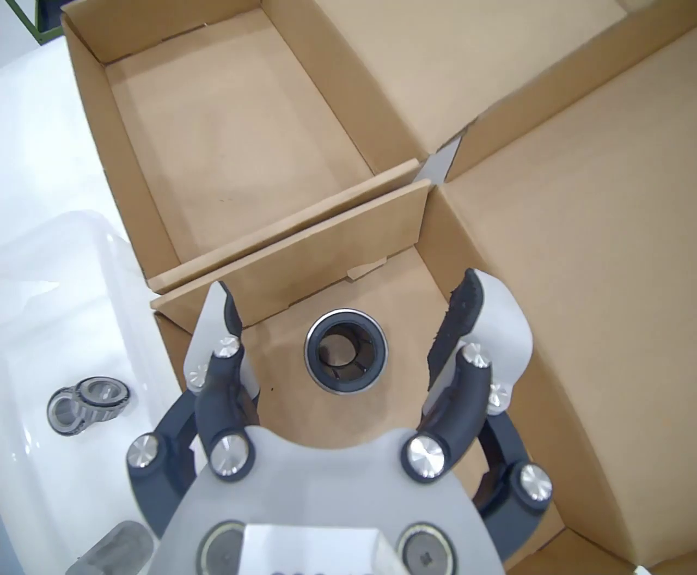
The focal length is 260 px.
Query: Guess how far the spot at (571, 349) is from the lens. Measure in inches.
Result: 5.8
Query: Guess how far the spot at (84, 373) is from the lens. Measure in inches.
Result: 8.0
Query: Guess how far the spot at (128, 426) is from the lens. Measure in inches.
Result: 7.8
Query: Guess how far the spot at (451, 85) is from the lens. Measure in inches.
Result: 7.4
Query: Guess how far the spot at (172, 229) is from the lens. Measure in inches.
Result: 9.1
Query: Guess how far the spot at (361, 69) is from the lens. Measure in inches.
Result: 8.1
